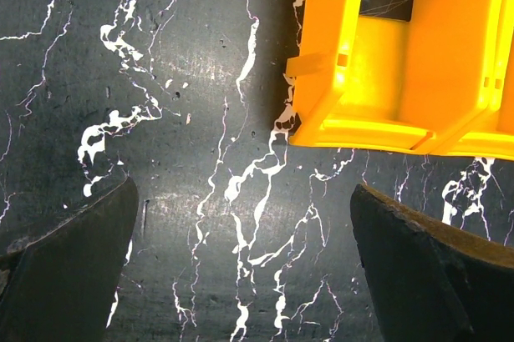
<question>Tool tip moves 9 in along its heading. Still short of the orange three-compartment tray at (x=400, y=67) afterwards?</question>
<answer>nope</answer>
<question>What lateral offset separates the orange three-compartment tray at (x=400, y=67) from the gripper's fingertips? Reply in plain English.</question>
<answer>Relative to the jaws, the side-to-side position of the orange three-compartment tray at (x=400, y=67) is 5.3 in right.</answer>
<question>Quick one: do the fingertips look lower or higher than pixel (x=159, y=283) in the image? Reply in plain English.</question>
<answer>The fingertips are higher in the image.</answer>
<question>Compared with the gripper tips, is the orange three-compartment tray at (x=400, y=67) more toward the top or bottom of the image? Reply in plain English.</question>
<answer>The orange three-compartment tray at (x=400, y=67) is closer to the top edge than the gripper tips.</answer>
